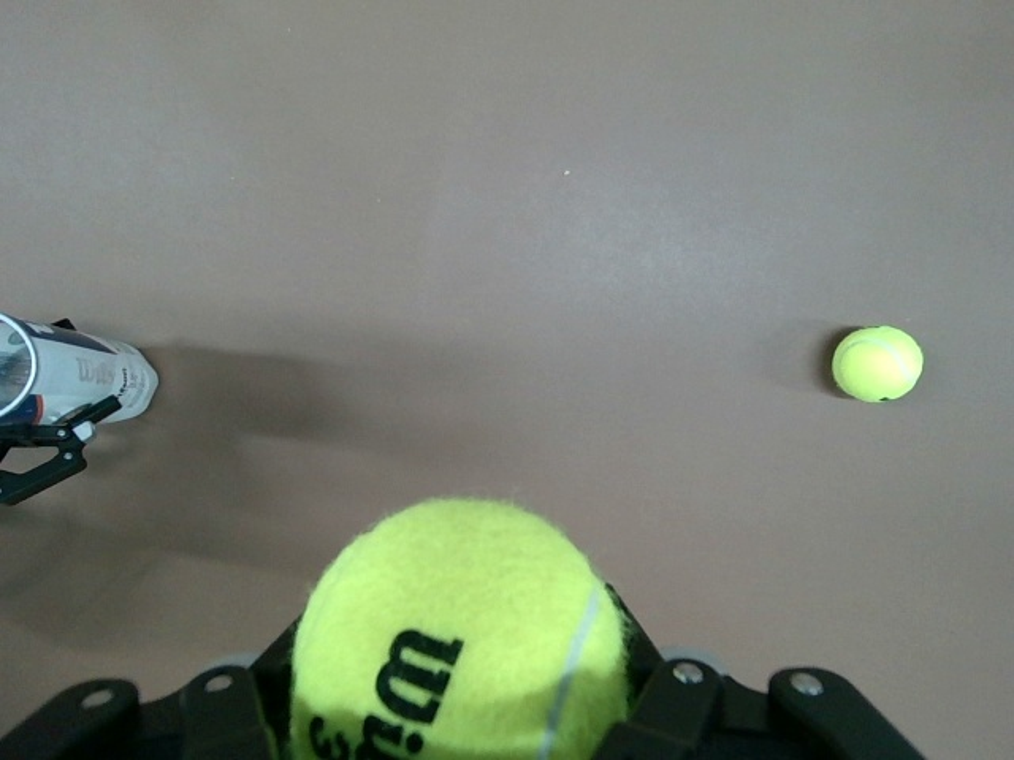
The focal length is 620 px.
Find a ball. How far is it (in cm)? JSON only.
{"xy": [460, 637], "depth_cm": 10.0}
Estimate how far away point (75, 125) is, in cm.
54.7
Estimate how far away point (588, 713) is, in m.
0.10
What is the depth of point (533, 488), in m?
0.59
